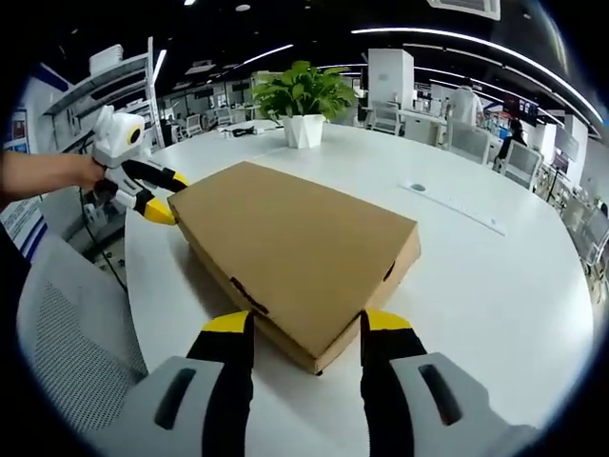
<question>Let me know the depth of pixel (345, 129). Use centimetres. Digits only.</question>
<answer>100.8</answer>
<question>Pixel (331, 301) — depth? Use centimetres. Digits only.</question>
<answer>11.5</answer>
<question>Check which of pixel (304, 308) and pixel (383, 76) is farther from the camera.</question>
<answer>pixel (383, 76)</answer>
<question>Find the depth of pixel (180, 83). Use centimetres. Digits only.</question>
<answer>444.8</answer>
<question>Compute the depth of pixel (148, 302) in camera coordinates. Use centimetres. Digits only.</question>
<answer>20.9</answer>
